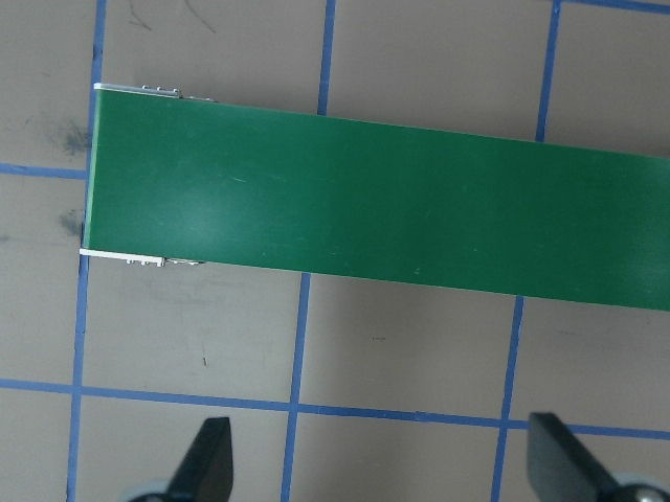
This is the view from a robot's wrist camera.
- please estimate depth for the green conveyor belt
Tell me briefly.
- Close to 452 mm.
